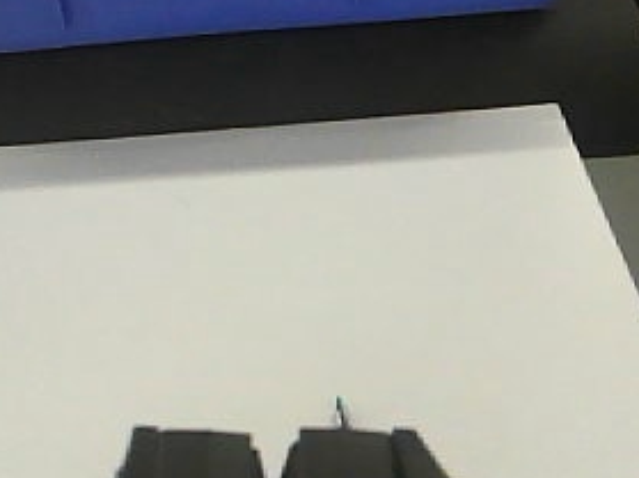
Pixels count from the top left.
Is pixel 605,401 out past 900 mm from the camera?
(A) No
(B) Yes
(A) No
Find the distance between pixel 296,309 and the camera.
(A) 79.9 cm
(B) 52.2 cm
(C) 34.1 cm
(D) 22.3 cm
(B) 52.2 cm
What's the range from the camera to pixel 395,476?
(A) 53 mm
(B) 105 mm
(B) 105 mm
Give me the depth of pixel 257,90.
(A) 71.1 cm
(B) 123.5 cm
(A) 71.1 cm
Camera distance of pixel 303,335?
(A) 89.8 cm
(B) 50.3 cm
(B) 50.3 cm
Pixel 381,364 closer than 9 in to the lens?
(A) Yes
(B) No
(B) No
